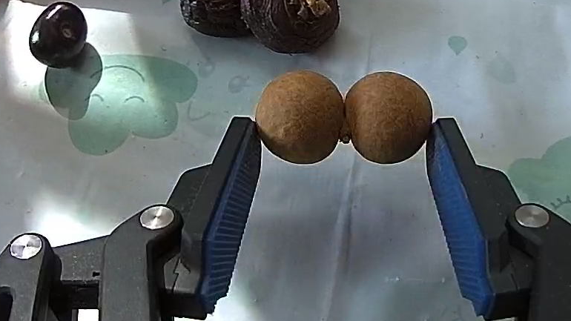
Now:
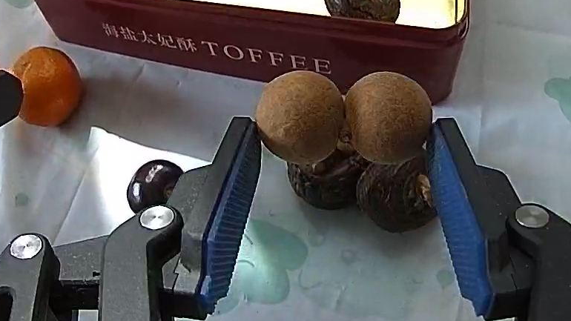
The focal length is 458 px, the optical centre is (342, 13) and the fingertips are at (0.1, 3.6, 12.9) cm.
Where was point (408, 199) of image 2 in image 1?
[290, 6]
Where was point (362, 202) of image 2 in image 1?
[246, 15]
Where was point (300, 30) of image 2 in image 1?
out of view
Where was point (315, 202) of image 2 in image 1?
[203, 27]
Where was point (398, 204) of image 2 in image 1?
[280, 12]
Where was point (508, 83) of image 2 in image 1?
out of view
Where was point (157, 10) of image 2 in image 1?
out of view
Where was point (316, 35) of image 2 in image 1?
out of view
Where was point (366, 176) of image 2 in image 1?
out of view
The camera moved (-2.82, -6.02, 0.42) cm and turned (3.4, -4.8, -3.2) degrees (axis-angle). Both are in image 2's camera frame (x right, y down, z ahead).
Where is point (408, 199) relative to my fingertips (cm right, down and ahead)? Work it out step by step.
Same point in image 1: (290, 6)
Lens distortion: too large to triangulate
Depth by eye ≈ 15.3 cm
Right of the camera ≈ 2.4 cm
Down from the camera ≈ 6.6 cm
Offset = (right, down, depth) - fingertips = (2.4, 6.6, 15.3) - (0.1, 3.6, 12.9) = (2.3, 3.0, 2.4) cm
Between the fingers? no
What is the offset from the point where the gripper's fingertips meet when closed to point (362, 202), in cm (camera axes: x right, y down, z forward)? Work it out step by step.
Same point in image 1: (246, 15)
Lens distortion: too large to triangulate
Depth by eye ≈ 15.6 cm
Right of the camera ≈ 0.7 cm
Down from the camera ≈ 6.9 cm
Offset = (right, down, depth) - fingertips = (0.7, 6.9, 15.6) - (0.1, 3.6, 12.9) = (0.6, 3.3, 2.7) cm
Between the fingers? no
